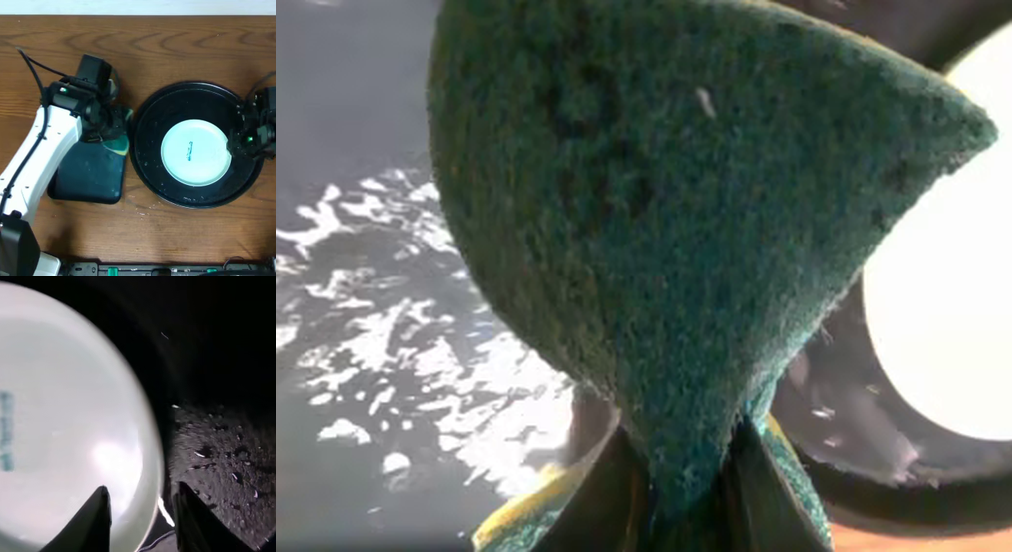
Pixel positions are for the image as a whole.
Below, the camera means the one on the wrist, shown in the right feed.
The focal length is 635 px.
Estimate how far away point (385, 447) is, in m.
0.218
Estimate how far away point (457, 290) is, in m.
0.208
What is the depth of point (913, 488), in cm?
29.9
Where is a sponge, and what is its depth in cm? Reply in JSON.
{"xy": [660, 205], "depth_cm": 7.5}
